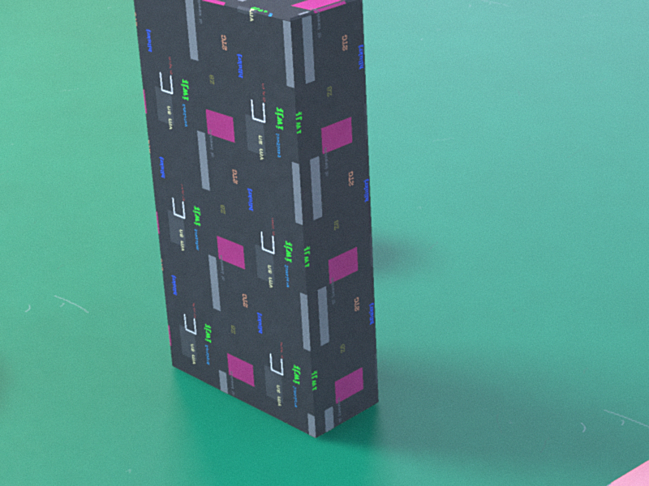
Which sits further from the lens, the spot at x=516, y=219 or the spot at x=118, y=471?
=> The more distant is the spot at x=516, y=219.
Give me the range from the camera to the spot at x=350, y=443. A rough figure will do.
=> The spot at x=350, y=443 sits about 23in away.
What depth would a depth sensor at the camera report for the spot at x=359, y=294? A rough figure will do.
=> I'd estimate 22in.
